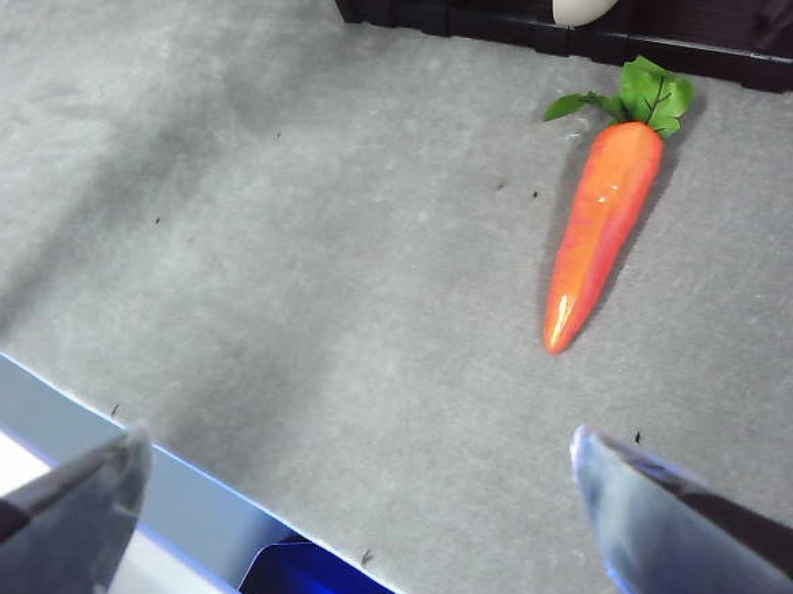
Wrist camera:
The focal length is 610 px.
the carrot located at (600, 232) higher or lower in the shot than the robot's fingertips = higher
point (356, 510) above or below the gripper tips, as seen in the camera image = below
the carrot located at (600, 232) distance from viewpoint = 35 centimeters
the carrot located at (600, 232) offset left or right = right: 13 centimeters
